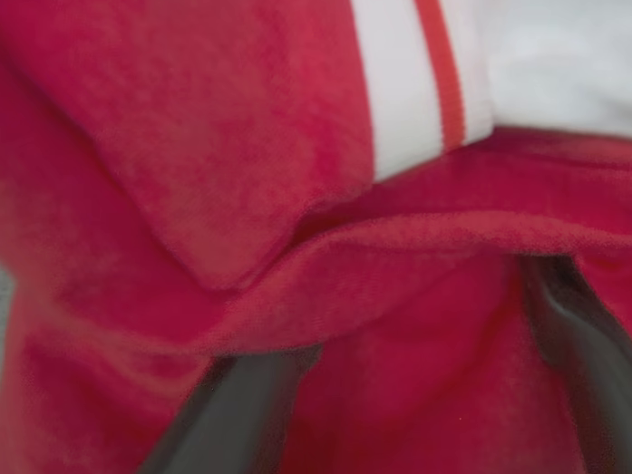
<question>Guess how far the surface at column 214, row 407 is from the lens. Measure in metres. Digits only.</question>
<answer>0.068</answer>
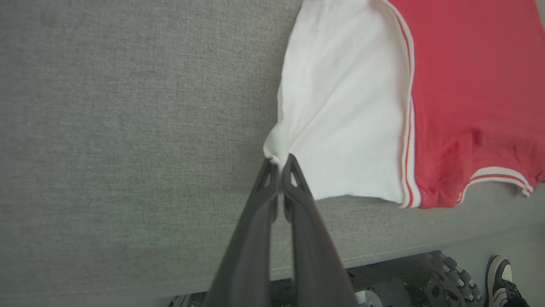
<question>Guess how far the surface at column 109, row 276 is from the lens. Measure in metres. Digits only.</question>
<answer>0.109</answer>
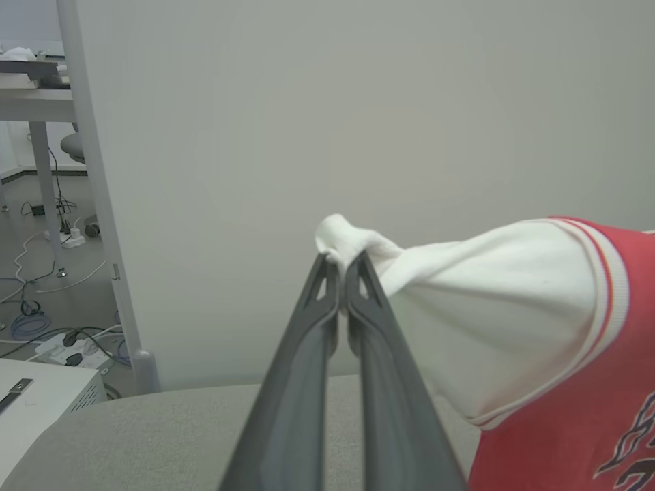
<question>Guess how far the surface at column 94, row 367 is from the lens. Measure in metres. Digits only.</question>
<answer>0.941</answer>
